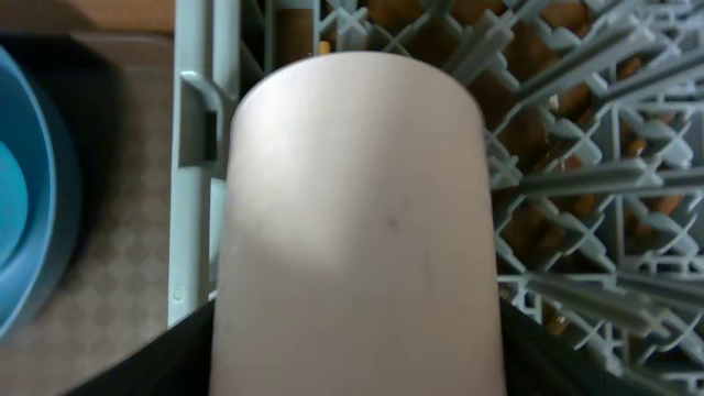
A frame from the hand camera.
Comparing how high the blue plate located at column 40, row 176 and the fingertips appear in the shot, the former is higher.
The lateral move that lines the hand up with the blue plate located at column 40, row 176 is 18 cm left.
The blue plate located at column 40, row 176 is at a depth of 20 cm.
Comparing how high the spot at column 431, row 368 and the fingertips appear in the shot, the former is lower.
